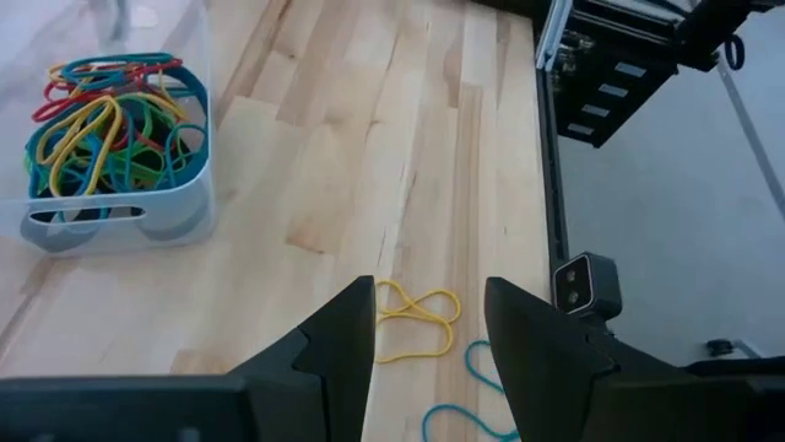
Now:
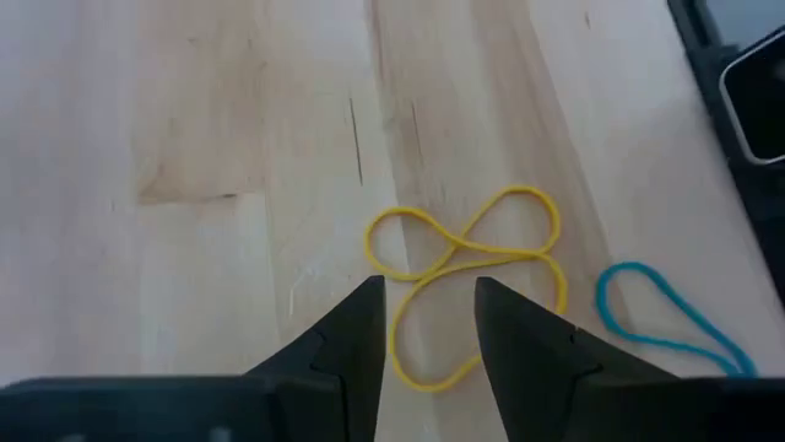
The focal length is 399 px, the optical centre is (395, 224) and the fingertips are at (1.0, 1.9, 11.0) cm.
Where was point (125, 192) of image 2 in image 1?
[281, 235]
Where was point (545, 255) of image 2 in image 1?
[448, 324]
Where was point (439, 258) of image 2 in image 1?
[400, 307]
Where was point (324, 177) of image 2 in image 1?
[362, 258]
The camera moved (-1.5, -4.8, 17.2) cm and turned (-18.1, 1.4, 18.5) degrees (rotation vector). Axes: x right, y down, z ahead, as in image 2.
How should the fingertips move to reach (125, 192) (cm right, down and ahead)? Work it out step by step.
Match in image 1: (281, 235)
Lens distortion: small
With the camera's turn undone = (281, 235) rotated by (18.1, -1.4, -18.5) degrees = (256, 147)
Disparity in x = 256 - 125 = 131 px
Pixels from centre = 256 - 395 = -139 px
Depth = (focal length * move right - pixels from centre * move ahead) / disparity = (399 * (-1.5) - (-139) * 17.2) / 131 = (-598.5 - (-2390.8)) / 131 = 1792.3 / 131 = 13.7 cm
Right of the camera = (x - centre x) * depth / focal length = (125 - 395) * 13.7 / 399 = -9.3 cm
Down from the camera = (y - centre y) * depth / focal length = (192 - 224) * 13.7 / 399 = -1.1 cm
From the fingertips = (right, down, depth) - fingertips = (-9.3, -1.1, 13.7) - (1.0, 1.9, 11.0) = (-10.3, -3.0, 2.7) cm
Would closing now pinch that exact spot? no
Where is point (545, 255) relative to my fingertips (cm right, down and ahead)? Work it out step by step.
Match in image 1: (448, 324)
Lens distortion: small
With the camera's turn undone = (448, 324) rotated by (18.1, -1.4, -18.5) degrees = (445, 178)
Disparity in x = 445 - 545 = -100 px
Pixels from centre = 445 - 395 = 50 px
Depth = (focal length * move right - pixels from centre * move ahead) / disparity = (399 * (-1.5) - 50 * 17.2) / (-100) = (-598.5 - 860) / (-100) = -1458.5 / (-100) = 14.6 cm
Right of the camera = (x - centre x) * depth / focal length = (545 - 395) * 14.6 / 399 = 5.5 cm
Down from the camera = (y - centre y) * depth / focal length = (255 - 224) * 14.6 / 399 = 1.1 cm
From the fingertips = (right, down, depth) - fingertips = (5.5, 1.1, 14.6) - (1.0, 1.9, 11.0) = (4.5, -0.8, 3.6) cm
Would closing now pinch that exact spot? no
